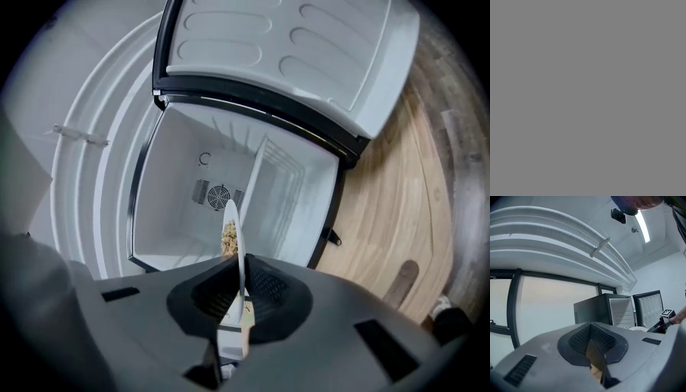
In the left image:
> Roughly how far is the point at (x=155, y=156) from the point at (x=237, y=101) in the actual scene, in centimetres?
20.7 centimetres
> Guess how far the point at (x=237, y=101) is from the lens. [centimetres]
16.5 centimetres
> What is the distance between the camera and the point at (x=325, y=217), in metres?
0.232 metres
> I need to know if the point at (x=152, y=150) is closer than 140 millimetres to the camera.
No
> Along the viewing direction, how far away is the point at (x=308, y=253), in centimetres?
23.9 centimetres
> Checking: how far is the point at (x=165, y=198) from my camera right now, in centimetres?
30.2 centimetres
